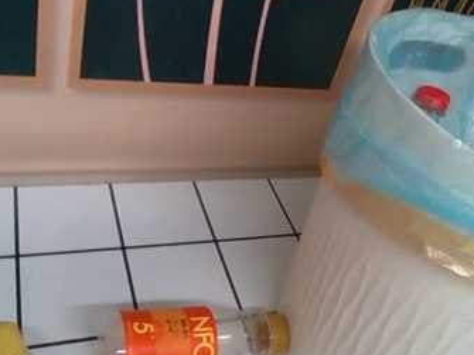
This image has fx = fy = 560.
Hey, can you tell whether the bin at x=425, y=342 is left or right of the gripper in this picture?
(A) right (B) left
A

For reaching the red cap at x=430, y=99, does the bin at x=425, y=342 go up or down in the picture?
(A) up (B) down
A

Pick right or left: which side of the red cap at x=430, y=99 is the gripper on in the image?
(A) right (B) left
B

